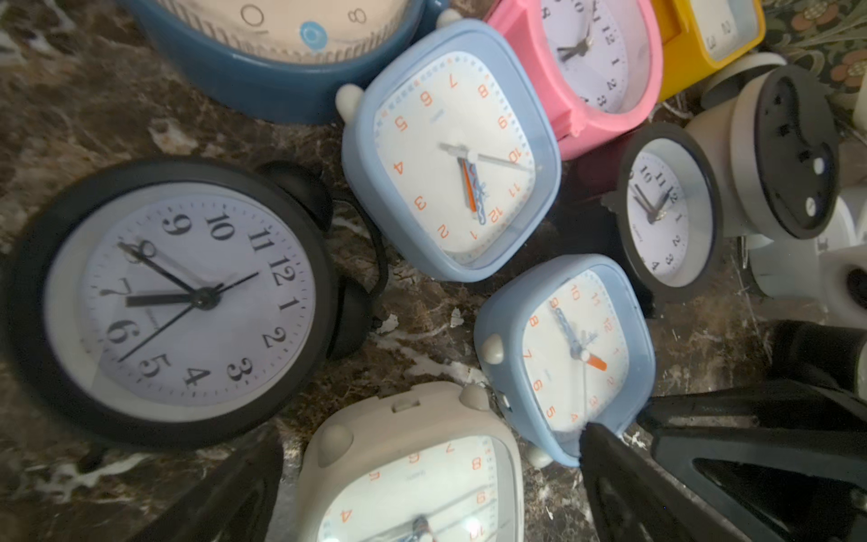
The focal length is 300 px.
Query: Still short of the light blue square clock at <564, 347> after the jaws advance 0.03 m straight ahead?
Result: yes
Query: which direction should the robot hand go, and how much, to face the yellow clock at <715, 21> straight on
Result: 0.216 m right and 0.142 m up
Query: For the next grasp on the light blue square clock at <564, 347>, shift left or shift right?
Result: right
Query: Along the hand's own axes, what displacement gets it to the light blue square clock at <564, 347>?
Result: 0.073 m right, 0.020 m down and 0.066 m forward
